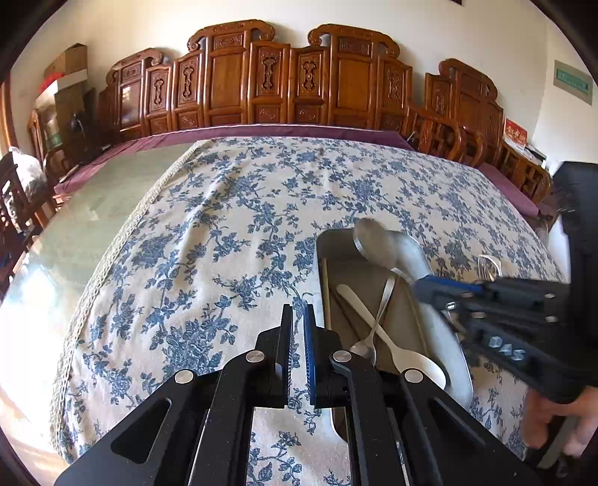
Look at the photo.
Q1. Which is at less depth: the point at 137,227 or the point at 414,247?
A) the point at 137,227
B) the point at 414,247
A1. B

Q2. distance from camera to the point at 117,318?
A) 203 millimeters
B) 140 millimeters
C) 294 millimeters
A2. A

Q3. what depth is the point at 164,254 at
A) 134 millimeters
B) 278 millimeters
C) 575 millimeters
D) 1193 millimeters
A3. B

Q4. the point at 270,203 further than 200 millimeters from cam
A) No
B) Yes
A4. B

